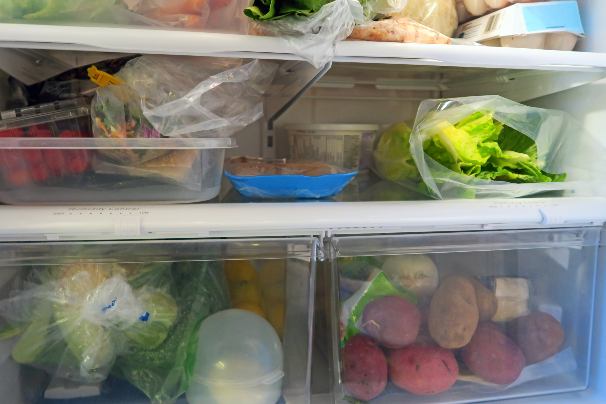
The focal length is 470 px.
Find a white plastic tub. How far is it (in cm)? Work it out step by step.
Location: (329, 143)
Opposite edges: (288, 140), (378, 129)
Apparent size = √((378 - 288)² + (140 - 129)²) = 91 px
Real size ≈ 15.5 cm
Depth = focal length × real size / apparent size = 470 × 15.5 / 91 = 80.1 cm
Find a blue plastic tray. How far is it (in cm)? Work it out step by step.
Location: (291, 185)
Opposite edges: (234, 186), (352, 179)
Apparent size = √((352 - 234)² + (186 - 179)²) = 118 px
Real size ≈ 15.3 cm
Depth = focal length × real size / apparent size = 470 × 15.3 / 118 = 60.9 cm
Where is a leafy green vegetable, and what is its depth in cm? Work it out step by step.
Location: (487, 151)
Opposite edges: (428, 133), (565, 174)
Apparent size = √((565 - 428)² + (174 - 133)²) = 143 px
Real size ≈ 19.6 cm
Depth = focal length × real size / apparent size = 470 × 19.6 / 143 = 64.4 cm
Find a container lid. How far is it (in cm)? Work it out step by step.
Location: (333, 126)
Opposite edges: (285, 126), (377, 127)
Apparent size = √((377 - 285)² + (127 - 126)²) = 92 px
Real size ≈ 15.7 cm
Depth = focal length × real size / apparent size = 470 × 15.7 / 92 = 80.2 cm
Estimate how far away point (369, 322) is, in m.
0.631
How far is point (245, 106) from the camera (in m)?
0.622
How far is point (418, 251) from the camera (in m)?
0.621
